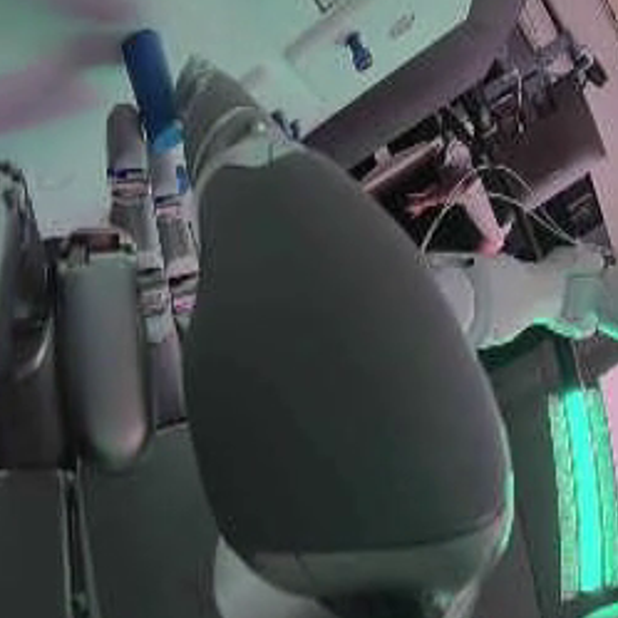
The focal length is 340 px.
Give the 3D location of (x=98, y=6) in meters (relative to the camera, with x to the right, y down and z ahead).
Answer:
(-0.074, -0.085, 0.081)

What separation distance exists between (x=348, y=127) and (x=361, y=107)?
0.162 ft

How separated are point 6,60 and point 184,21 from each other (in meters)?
0.078

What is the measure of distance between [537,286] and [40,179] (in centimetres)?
57.8

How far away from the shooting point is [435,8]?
217 mm

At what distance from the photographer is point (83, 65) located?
0.330ft

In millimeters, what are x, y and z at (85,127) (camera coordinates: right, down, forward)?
(-116, -72, 135)

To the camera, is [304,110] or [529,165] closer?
[304,110]

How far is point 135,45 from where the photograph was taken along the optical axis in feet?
0.311

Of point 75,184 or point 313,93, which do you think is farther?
point 313,93

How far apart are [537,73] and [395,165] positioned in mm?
793

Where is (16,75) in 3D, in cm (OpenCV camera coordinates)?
(-11.3, -6.8, 8.1)

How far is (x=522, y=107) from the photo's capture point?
124.5 cm

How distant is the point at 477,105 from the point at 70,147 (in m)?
0.806

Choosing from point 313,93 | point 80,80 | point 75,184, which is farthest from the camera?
point 313,93

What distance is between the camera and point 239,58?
0.160m

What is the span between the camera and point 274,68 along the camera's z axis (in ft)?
0.611

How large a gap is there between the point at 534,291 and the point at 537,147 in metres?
1.179

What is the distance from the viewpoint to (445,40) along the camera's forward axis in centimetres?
29.8

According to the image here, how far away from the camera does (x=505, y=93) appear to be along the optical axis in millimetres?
1185

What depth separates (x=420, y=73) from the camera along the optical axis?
0.355 metres

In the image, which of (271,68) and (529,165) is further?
(529,165)

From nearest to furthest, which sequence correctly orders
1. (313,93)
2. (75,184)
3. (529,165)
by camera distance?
(75,184), (313,93), (529,165)
